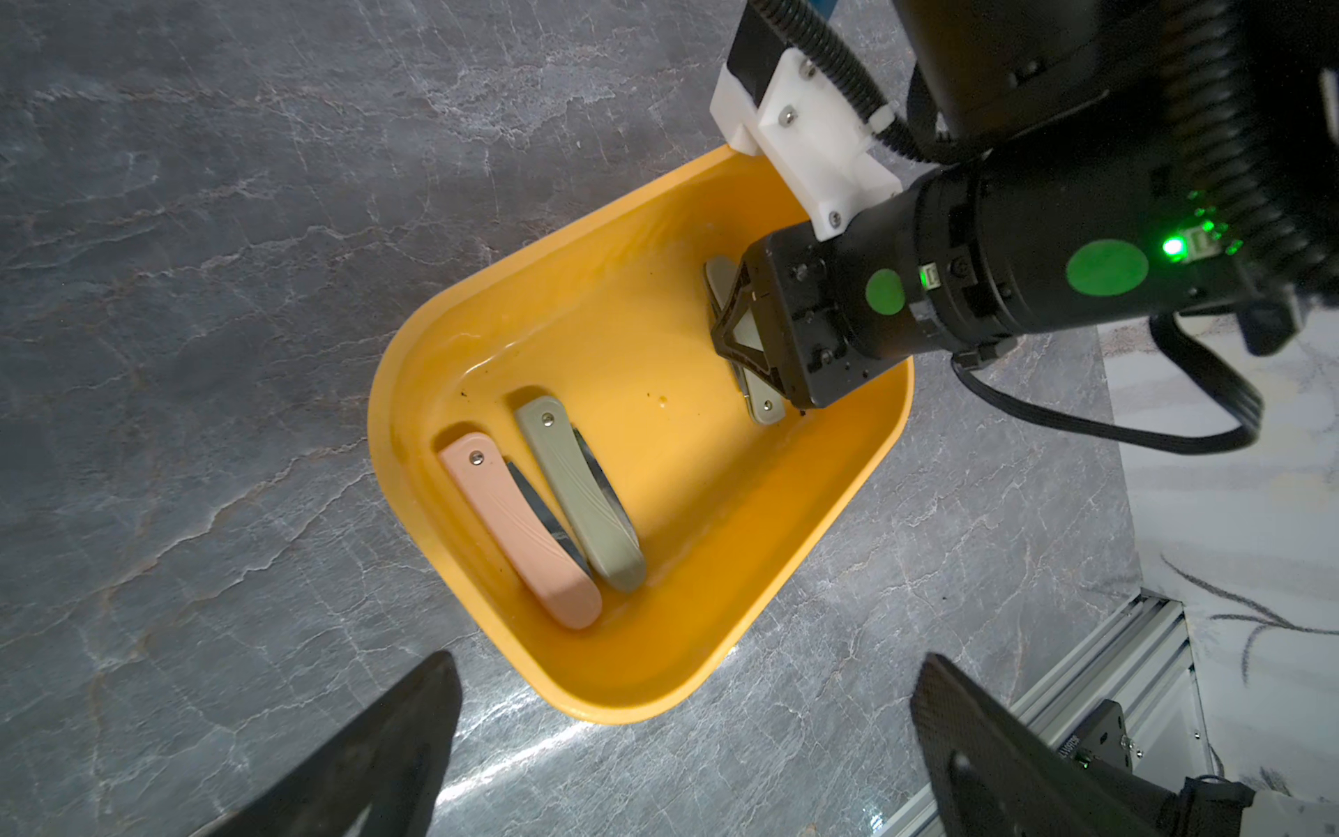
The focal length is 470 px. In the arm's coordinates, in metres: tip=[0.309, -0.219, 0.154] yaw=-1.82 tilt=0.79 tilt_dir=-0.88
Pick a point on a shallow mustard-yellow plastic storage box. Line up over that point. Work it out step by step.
Shallow mustard-yellow plastic storage box: pixel (583, 321)
Where the gripper would land: (528, 574)
Error right in the picture ≈ 0.024 m
Error up in the picture ≈ 0.116 m
Picture right, in the arm's axes = (cos(yaw), sin(yaw)) = (cos(-1.82), sin(-1.82)) = (-0.247, -0.969)
Picture up, in the arm's axes = (-sin(yaw), cos(yaw)) = (0.969, -0.247)
Move = error right * picture right + error up * picture up = 0.024 * (-0.247, -0.969) + 0.116 * (0.969, -0.247) = (0.106, -0.052) m
New position = tip + move = (0.309, -0.219) + (0.106, -0.052) = (0.415, -0.271) m
Length of the move = sqrt(0.106^2 + (-0.052)^2) = 0.118 m
Already lined up (within 0.02 m)? 0.118 >= 0.02, so no
